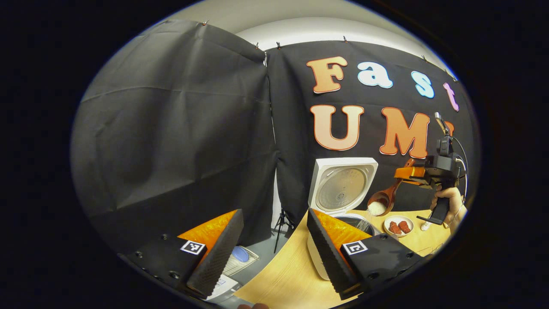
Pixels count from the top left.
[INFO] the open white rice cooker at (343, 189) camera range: 15.5 in
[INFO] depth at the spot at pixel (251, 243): 38.3 in
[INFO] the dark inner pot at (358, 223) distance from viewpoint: 15.1 in
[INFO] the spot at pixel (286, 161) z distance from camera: 39.0 in
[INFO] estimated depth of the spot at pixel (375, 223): 19.0 in
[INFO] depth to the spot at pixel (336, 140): 30.7 in
